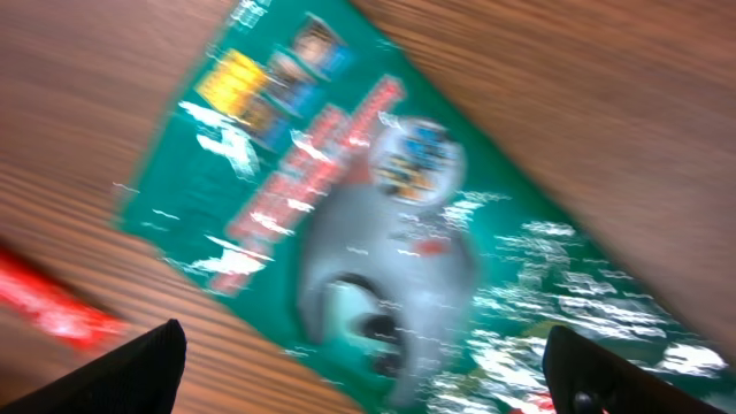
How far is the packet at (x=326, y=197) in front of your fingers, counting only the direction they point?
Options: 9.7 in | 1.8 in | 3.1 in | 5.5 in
3.1 in
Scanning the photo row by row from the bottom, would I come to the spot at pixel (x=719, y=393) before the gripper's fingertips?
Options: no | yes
yes
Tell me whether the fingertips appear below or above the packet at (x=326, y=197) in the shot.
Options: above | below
below
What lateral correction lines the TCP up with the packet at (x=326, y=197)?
left by 0.7 in
